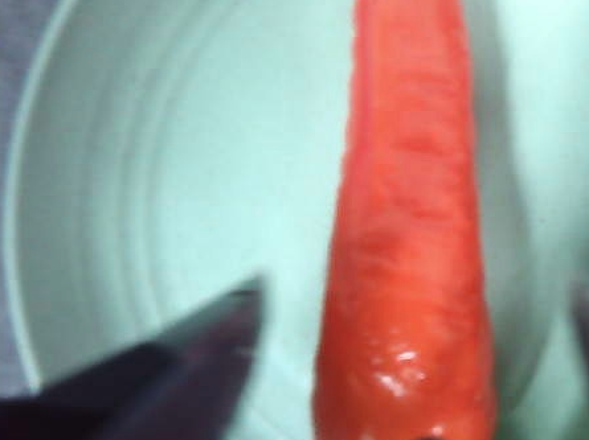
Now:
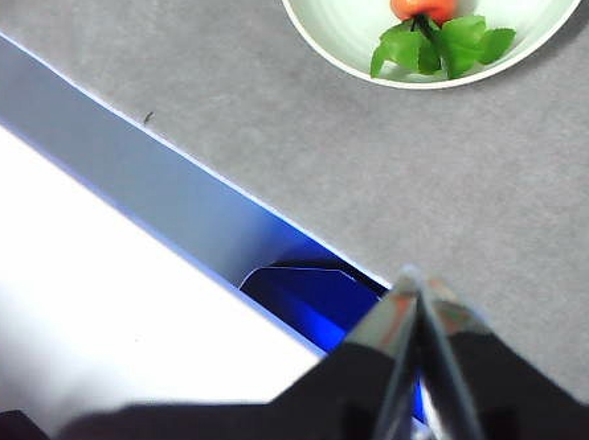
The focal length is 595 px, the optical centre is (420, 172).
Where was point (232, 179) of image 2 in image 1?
out of view
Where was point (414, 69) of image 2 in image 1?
out of view
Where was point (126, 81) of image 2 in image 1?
out of view
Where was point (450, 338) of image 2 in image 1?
on the gripper
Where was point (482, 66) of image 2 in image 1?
out of view
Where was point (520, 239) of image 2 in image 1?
out of view
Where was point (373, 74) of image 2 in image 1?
out of view
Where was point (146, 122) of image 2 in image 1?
out of view
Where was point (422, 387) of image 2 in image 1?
on the gripper
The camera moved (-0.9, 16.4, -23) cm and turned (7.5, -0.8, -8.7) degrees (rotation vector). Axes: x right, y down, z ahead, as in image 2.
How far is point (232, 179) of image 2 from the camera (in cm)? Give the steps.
Same point in image 1: out of view, so can't triangulate
Depth ≈ 36.7 cm
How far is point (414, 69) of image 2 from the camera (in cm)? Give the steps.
Same point in image 1: out of view, so can't triangulate
Depth ≈ 33.9 cm
